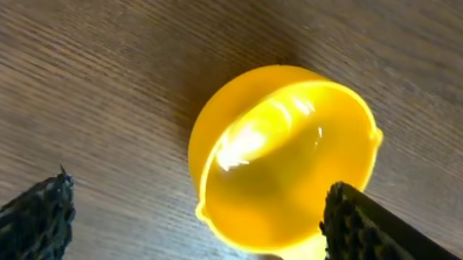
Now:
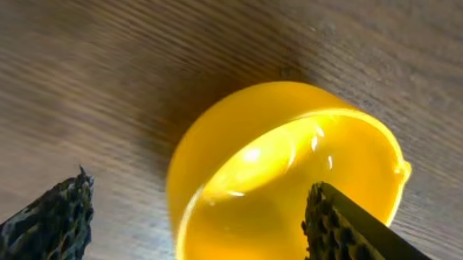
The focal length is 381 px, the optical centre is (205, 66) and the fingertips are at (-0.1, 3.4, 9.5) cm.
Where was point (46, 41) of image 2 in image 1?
[96, 31]
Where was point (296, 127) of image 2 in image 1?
[292, 102]
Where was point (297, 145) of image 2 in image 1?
[293, 119]
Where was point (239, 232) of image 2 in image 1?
[245, 194]
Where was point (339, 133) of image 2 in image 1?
[326, 106]
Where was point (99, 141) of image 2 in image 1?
[133, 114]
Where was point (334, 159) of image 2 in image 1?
[323, 130]
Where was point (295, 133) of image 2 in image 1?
[291, 108]
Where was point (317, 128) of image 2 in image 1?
[309, 103]
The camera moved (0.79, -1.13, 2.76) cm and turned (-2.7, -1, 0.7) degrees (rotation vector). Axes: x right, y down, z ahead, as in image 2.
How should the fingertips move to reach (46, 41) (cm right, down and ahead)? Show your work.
In image 1: (96, 31)
Lens distortion: small
With the camera's turn undone = (96, 31) rotated by (2.7, 1, -0.7) degrees = (102, 14)
Disparity in x = 102 - 46 = 56 px
Pixels from centre = 102 - 205 = -103 px
Depth = (focal length * move right - pixels from centre * move ahead) / disparity = (381 * 0.79 - (-103) * 2.76) / 56 = (300.99 - (-284.28)) / 56 = 585.27 / 56 = 10.5 cm
Right of the camera = (x - centre x) * depth / focal length = (46 - 205) * 10.5 / 381 = -4.4 cm
Down from the camera = (y - centre y) * depth / focal length = (41 - 66) * 10.5 / 381 = -0.7 cm
From the fingertips = (right, down, depth) - fingertips = (-4.4, -0.7, 10.5) - (-0.1, 3.4, 9.5) = (-4.3, -4.1, 1.0) cm
Between the fingers? no
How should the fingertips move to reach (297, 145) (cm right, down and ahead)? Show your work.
In image 1: (293, 119)
Lens distortion: small
With the camera's turn undone = (293, 119) rotated by (2.7, 1, -0.7) degrees = (300, 100)
Disparity in y = 100 - 145 = -45 px
Pixels from centre = 100 - 66 = 34 px
Depth = (focal length * move down - pixels from centre * move ahead) / disparity = (381 * (-1.13) - 34 * 2.76) / (-45) = (-430.53 - 93.84) / (-45) = -524.37 / (-45) = 11.7 cm
Right of the camera = (x - centre x) * depth / focal length = (297 - 205) * 11.7 / 381 = 2.8 cm
Down from the camera = (y - centre y) * depth / focal length = (145 - 66) * 11.7 / 381 = 2.4 cm
From the fingertips = (right, down, depth) - fingertips = (2.8, 2.4, 11.7) - (-0.1, 3.4, 9.5) = (2.9, -1.0, 2.2) cm
Between the fingers? no
